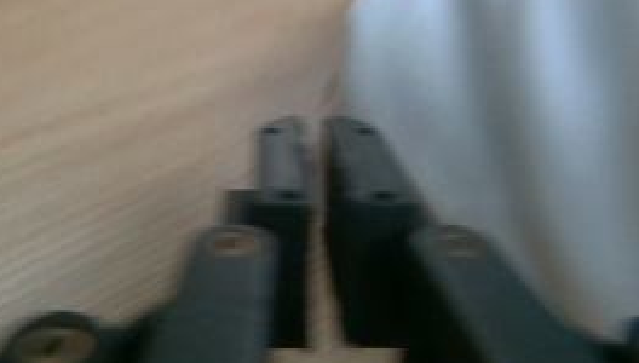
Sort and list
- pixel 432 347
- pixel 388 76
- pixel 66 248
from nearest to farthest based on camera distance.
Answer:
pixel 432 347 → pixel 66 248 → pixel 388 76

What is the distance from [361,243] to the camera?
0.081m

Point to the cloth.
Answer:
(577, 98)

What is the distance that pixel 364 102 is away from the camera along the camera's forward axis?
169 millimetres

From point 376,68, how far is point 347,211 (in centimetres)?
10.2

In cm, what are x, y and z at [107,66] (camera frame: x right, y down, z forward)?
(-6.6, -3.5, 15.5)

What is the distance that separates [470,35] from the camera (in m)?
0.179

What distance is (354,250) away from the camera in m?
0.081

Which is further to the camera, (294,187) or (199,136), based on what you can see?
(199,136)

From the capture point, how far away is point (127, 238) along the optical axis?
0.135 meters

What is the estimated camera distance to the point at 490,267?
2.79 inches

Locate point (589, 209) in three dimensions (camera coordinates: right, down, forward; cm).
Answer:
(7.2, 0.7, 15.0)

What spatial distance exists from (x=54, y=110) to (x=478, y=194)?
12.6 centimetres

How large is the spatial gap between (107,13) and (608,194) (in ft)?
0.521

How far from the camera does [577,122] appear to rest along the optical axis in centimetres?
16.0

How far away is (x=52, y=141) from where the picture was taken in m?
0.140

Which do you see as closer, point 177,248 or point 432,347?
point 432,347

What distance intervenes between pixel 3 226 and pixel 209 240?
0.274ft
